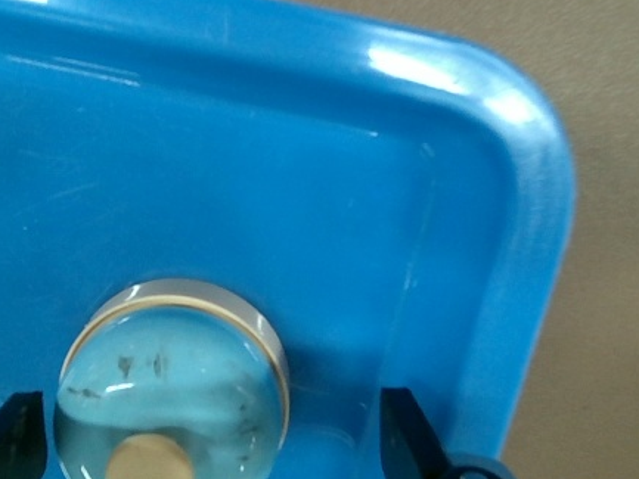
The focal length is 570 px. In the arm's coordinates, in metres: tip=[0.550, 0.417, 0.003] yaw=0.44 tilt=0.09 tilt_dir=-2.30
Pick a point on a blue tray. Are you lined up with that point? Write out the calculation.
Blue tray: at (21, 134)
Spot straight below the gripper: (212, 400)
Offset right in the image ~ -0.050 m
Offset up in the image ~ 0.077 m
Image right, in the arm's axes = (cos(yaw), sin(yaw)) = (cos(0.44), sin(0.44)) = (0.905, 0.426)
Image up, in the arm's axes = (-sin(yaw), cos(yaw)) = (-0.426, 0.905)
Move = offset right * image right + offset up * image up = -0.050 * (0.905, 0.426) + 0.077 * (-0.426, 0.905) = (-0.078, 0.048) m
Target = tip + move = (0.550, 0.417) + (-0.078, 0.048) = (0.472, 0.465) m
Length of the move = sqrt((-0.078)**2 + 0.048**2) = 0.092 m
Lined up (within 0.02 m)? 0.092 >= 0.02, so no
